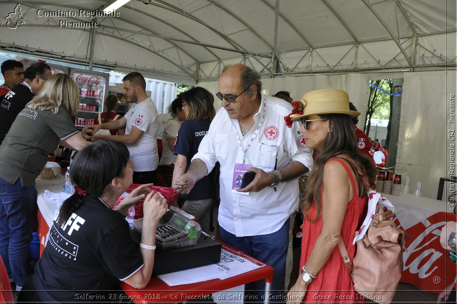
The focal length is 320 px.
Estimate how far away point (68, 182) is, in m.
2.799
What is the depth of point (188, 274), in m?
1.454
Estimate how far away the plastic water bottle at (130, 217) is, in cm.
197.0
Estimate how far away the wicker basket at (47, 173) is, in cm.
322.9
